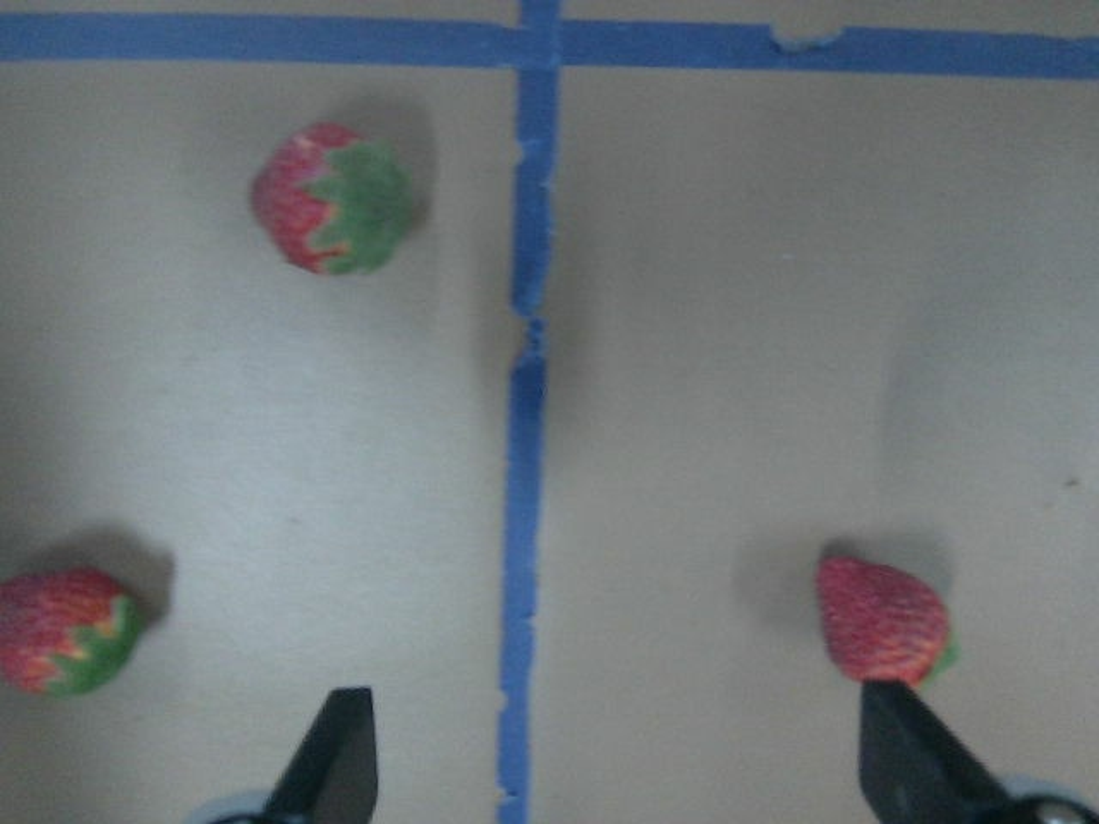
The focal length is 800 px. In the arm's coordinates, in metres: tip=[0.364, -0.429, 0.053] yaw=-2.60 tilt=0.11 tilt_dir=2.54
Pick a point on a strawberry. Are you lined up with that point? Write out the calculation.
Strawberry: at (330, 196)
Where the gripper would land: (588, 580)
Offset right in the image ~ -0.054 m
Offset up in the image ~ 0.102 m
Image right, in the arm's axes = (cos(yaw), sin(yaw)) = (cos(-2.60), sin(-2.60)) = (-0.857, -0.516)
Image up, in the arm's axes = (-sin(yaw), cos(yaw)) = (0.516, -0.857)
Move = offset right * image right + offset up * image up = -0.054 * (-0.857, -0.516) + 0.102 * (0.516, -0.857) = (0.099, -0.060) m
Goal = tip + move = (0.364, -0.429) + (0.099, -0.060) = (0.463, -0.489) m
Length of the move = sqrt(0.099**2 + (-0.060)**2) = 0.116 m
Lined up (within 0.02 m)? 0.116 >= 0.02, so no
